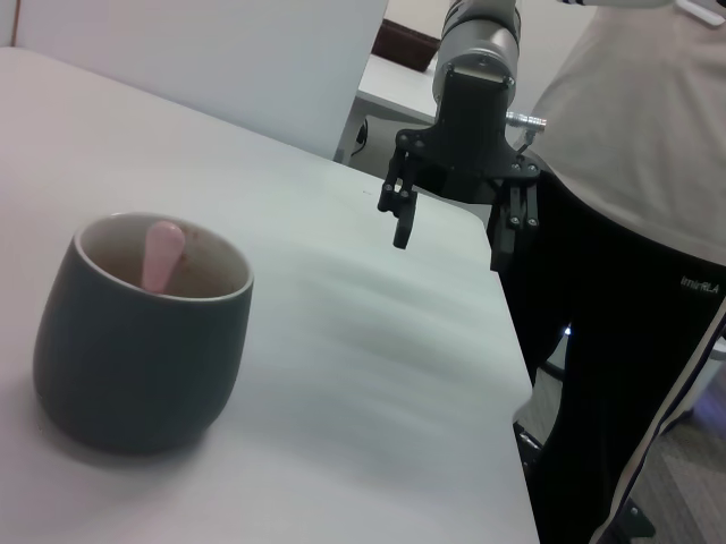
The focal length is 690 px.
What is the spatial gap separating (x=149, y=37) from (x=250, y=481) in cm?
62.5

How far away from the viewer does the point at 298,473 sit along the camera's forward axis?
34.5 cm

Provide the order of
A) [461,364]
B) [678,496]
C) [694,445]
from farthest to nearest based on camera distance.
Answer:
[694,445] → [678,496] → [461,364]

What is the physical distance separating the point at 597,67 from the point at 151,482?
0.759m

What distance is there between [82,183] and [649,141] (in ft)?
2.058

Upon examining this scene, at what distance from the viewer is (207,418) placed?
1.079 ft

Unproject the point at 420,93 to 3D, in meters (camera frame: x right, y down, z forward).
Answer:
(0.168, -0.471, 1.796)

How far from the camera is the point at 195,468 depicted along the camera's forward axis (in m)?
0.324

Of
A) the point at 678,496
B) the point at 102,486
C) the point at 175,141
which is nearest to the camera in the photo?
the point at 102,486

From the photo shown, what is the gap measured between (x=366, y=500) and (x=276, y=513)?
50 millimetres

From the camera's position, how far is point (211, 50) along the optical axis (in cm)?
79.9

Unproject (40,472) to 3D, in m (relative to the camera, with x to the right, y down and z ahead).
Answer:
(-0.132, 0.083, 0.293)

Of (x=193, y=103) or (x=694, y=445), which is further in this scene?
(x=694, y=445)

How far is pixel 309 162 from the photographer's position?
0.812 metres

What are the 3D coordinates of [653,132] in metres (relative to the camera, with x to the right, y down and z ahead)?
(0.348, -0.167, 0.813)

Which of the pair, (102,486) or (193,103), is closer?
(102,486)

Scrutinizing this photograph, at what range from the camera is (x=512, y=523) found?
1.207 feet

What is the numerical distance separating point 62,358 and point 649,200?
72.7cm

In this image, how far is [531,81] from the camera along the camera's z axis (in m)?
2.428

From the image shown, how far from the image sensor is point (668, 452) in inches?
78.00

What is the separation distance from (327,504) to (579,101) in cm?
71.1

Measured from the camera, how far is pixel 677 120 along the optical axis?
0.792 m

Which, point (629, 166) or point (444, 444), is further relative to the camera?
point (629, 166)
